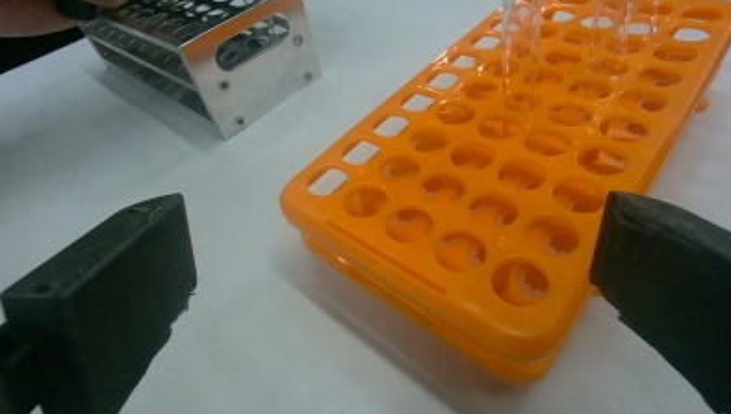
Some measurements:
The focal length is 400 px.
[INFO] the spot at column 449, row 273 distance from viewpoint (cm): 13.5
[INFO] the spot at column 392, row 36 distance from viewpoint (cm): 36.8
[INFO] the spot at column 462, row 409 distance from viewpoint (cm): 15.1
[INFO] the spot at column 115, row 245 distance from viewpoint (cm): 6.5
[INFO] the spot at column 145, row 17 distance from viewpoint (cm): 29.4
